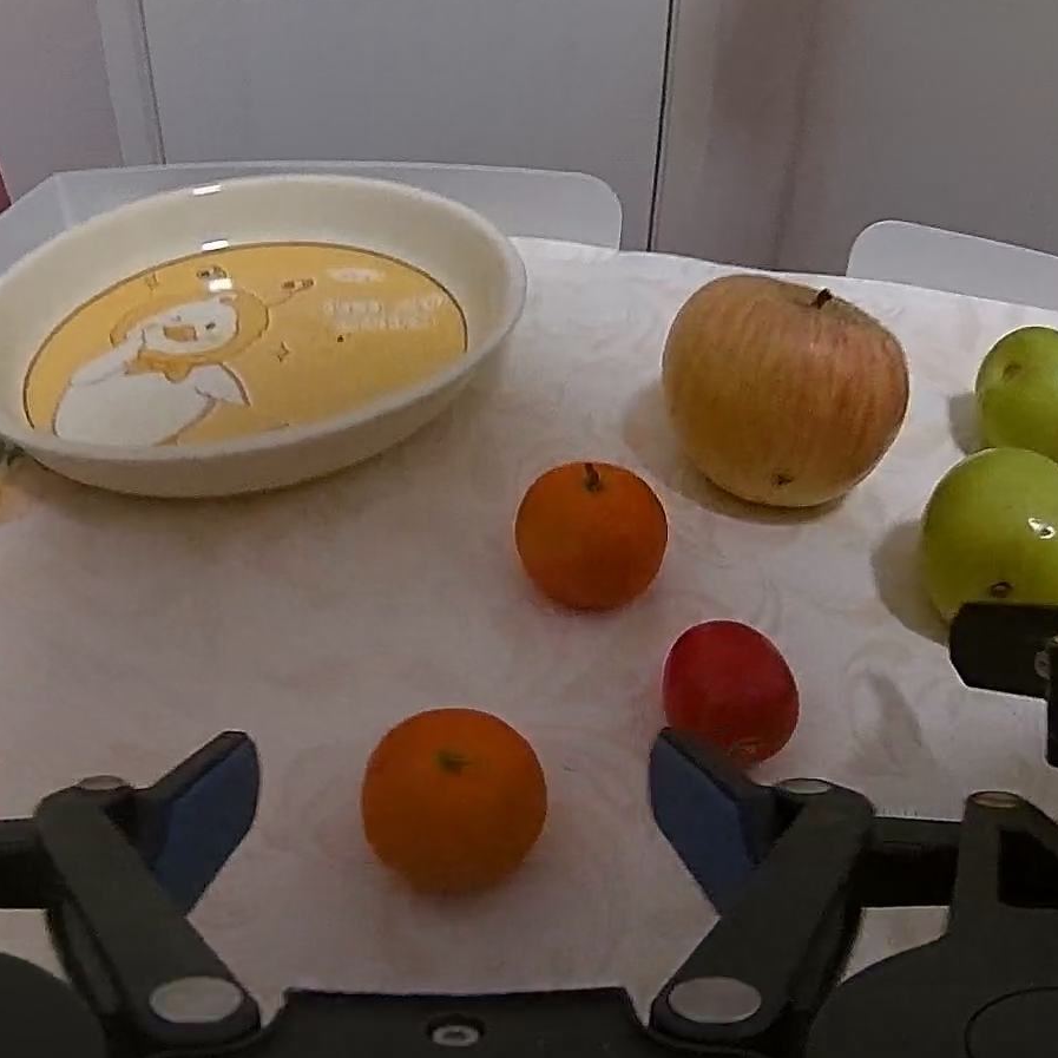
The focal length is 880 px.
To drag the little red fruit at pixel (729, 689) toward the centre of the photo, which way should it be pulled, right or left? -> left
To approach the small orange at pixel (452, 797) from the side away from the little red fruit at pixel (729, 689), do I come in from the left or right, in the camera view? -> left
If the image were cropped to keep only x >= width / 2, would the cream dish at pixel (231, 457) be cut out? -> yes
